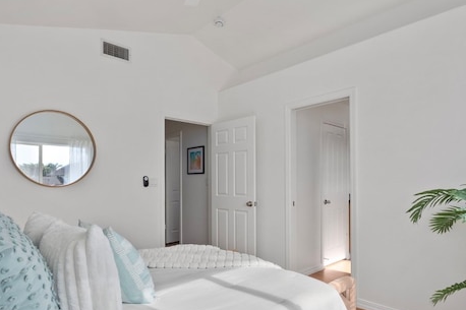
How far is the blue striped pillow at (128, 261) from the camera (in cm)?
136.4
